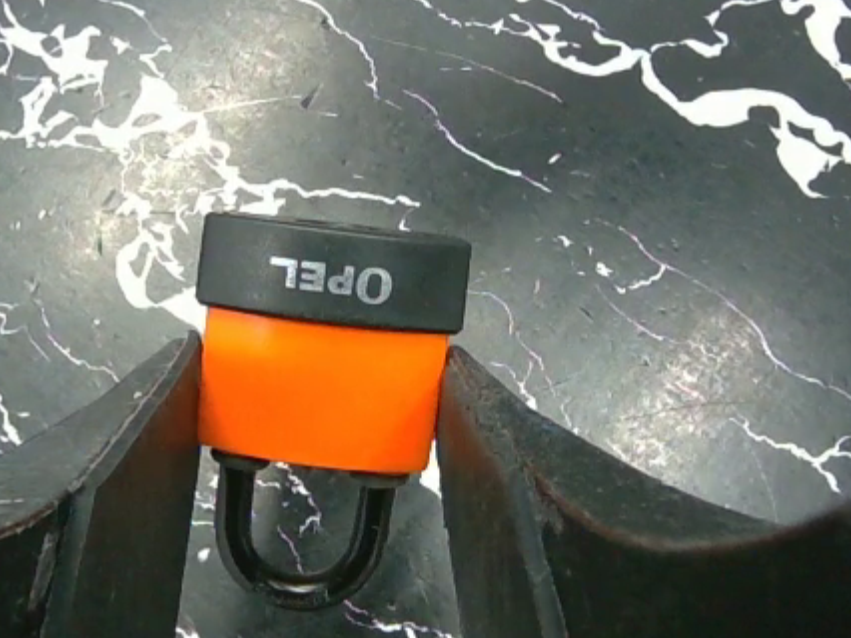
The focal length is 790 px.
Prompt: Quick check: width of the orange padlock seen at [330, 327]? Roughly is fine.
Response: About 4 cm

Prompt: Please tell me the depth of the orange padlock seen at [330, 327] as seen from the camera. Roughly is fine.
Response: About 13 cm

